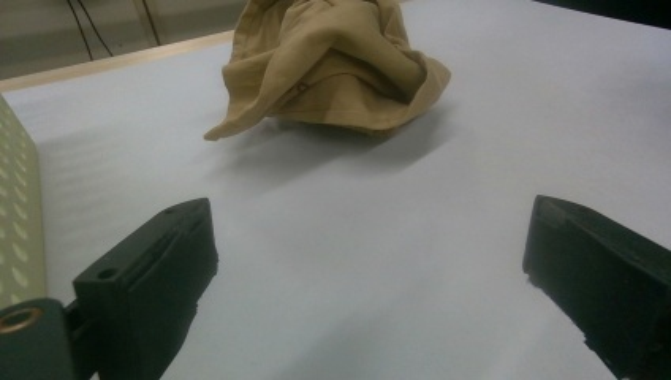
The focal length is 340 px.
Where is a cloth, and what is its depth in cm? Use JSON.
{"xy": [333, 67], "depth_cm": 20.7}
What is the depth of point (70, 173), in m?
0.223
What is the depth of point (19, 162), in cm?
19.3
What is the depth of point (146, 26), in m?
1.243
